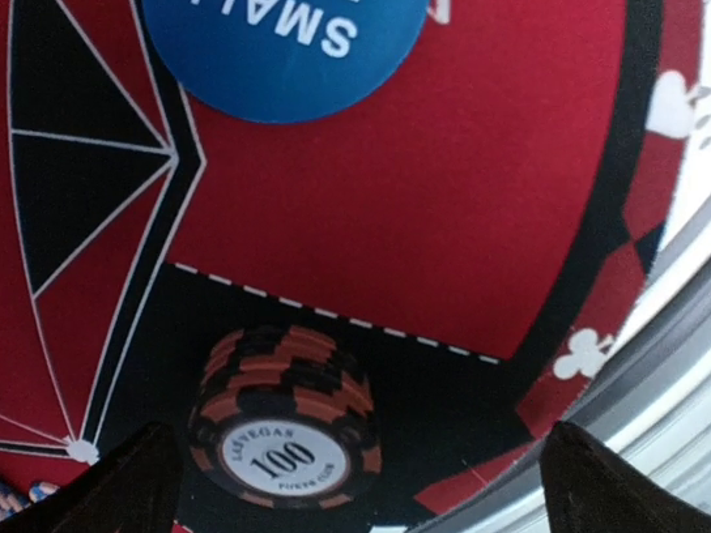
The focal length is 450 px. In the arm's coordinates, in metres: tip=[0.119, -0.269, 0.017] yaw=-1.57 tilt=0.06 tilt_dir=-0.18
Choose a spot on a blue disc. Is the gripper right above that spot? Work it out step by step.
Blue disc: at (288, 11)
Where the gripper would land: (361, 452)
Gap right in the image ≈ -0.012 m
Gap up in the image ≈ 0.091 m
Image right, in the arm's axes = (cos(yaw), sin(yaw)) = (cos(-1.57), sin(-1.57)) = (0.001, -1.000)
Image up, in the arm's axes = (-sin(yaw), cos(yaw)) = (1.000, 0.001)
Move = gap right · image right + gap up · image up = -0.012 · (0.001, -1.000) + 0.091 · (1.000, 0.001) = (0.091, 0.012) m
Goal = tip + move = (0.119, -0.269) + (0.091, 0.012) = (0.210, -0.257) m
Length of the move = √(0.091² + 0.012²) = 0.092 m
Lined up (within 0.02 m)? 0.092 ≥ 0.02, so no
